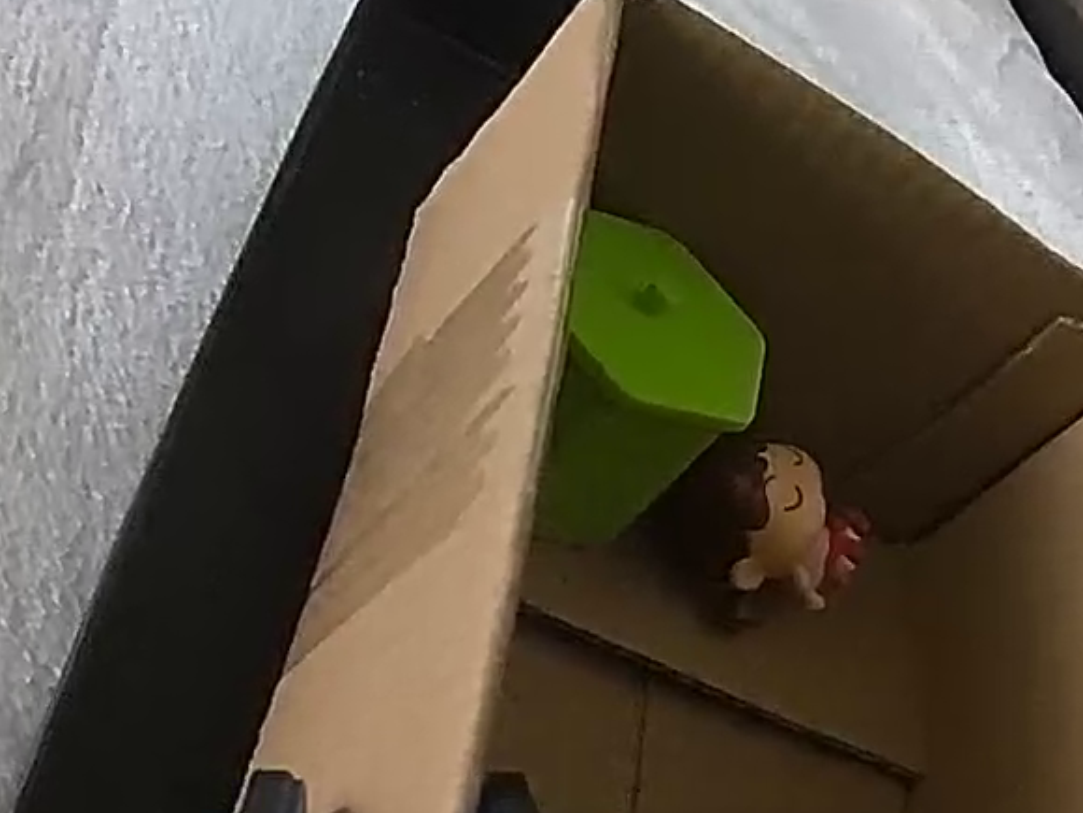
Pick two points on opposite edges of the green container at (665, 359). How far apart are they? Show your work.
Real size ≈ 5.3 cm
Edges: (635, 519), (679, 246)
Apparent size = √((679 − 635)² + (519 − 246)²) = 277 px
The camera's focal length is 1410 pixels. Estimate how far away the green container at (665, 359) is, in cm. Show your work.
Depth = focal length × real size ÷ apparent size = 1410 × 5.3 ÷ 277 = 27.0 cm
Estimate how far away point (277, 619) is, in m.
0.240
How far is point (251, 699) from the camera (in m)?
0.229
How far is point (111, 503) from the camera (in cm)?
24.8
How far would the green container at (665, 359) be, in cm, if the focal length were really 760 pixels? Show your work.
Depth = focal length × real size ÷ apparent size = 760 × 5.3 ÷ 277 = 14.5 cm
